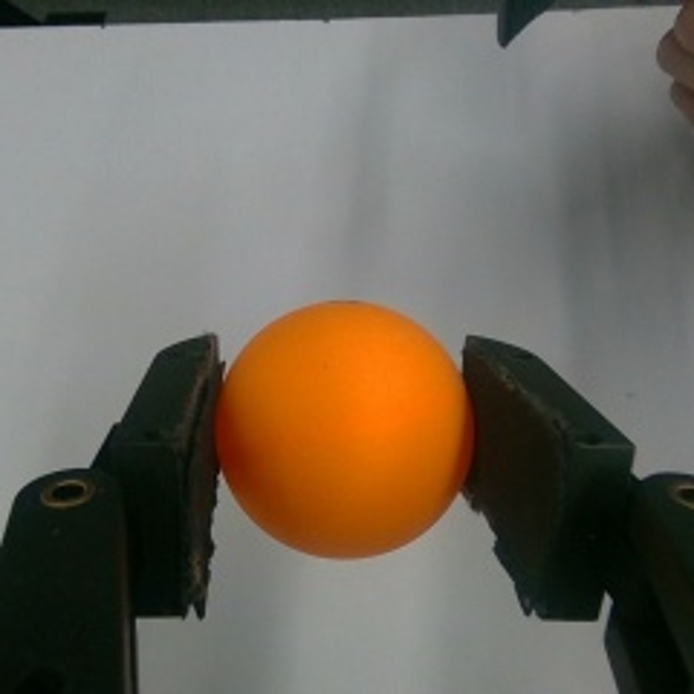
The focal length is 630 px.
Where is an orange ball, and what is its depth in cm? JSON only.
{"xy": [342, 417], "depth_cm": 7.4}
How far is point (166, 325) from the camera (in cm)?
25.8
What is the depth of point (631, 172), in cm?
26.6
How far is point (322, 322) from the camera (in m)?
0.082
